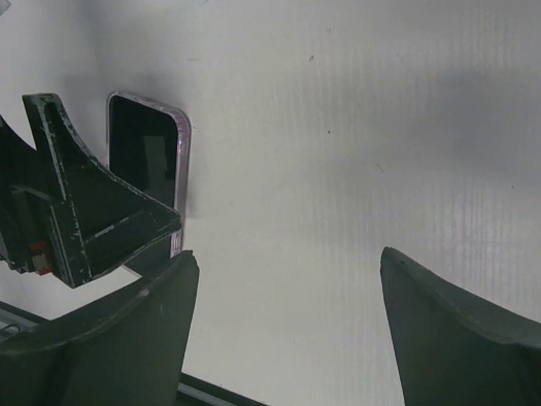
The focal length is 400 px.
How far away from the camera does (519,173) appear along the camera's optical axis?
0.569 feet

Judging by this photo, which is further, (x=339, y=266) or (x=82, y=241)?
(x=339, y=266)

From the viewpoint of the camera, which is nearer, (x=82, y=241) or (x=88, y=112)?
(x=82, y=241)

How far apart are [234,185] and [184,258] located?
137 millimetres

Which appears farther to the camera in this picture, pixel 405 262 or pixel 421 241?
pixel 421 241

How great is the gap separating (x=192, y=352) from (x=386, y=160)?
24.8cm

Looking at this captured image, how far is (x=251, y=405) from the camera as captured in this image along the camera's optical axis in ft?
1.082

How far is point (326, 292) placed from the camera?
0.253 m

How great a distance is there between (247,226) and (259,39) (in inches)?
4.60

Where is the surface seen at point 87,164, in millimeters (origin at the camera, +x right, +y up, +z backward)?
(-95, 20, -214)

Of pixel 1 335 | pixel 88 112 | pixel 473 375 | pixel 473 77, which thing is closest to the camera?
pixel 473 375

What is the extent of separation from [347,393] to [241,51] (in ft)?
0.755

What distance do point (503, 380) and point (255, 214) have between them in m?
0.212

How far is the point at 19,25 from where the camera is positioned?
346 millimetres

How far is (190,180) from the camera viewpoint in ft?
0.954

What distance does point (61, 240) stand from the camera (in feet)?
0.672

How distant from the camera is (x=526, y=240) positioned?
0.179m

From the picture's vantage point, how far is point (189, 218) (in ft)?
0.992

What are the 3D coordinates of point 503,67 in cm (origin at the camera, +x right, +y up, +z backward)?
(9.9, 5.8, -16.5)

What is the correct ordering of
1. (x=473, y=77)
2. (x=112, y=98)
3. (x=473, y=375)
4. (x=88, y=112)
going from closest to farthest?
(x=473, y=375) < (x=473, y=77) < (x=112, y=98) < (x=88, y=112)

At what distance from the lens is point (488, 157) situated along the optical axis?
0.178 metres

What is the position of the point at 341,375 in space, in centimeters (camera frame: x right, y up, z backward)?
(4.8, -11.6, -26.6)

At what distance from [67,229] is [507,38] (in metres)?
0.221
